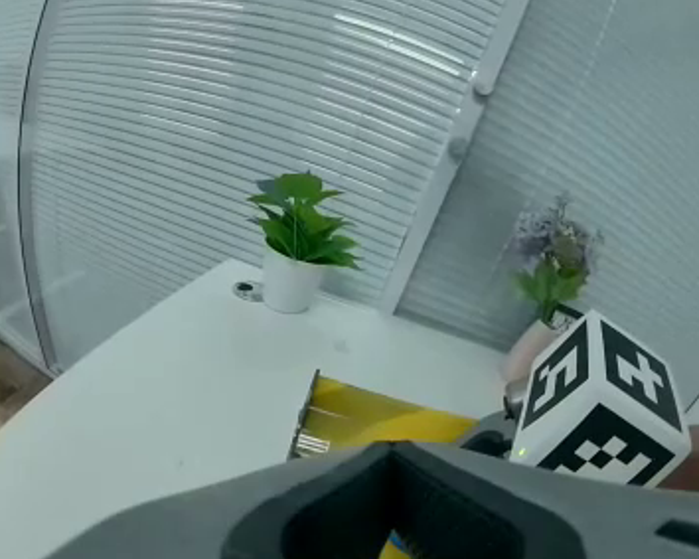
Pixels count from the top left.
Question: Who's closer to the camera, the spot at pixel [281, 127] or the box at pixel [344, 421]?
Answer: box at pixel [344, 421]

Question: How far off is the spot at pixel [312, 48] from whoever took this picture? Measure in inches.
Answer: 17.9

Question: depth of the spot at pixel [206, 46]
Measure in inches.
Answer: 18.6

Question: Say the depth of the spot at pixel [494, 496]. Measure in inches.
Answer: 2.2

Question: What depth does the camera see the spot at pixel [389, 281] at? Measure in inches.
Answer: 22.1

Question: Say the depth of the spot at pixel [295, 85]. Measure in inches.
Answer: 19.0

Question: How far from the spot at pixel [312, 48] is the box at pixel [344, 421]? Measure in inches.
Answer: 22.8

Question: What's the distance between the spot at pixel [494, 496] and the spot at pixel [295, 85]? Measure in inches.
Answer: 23.4

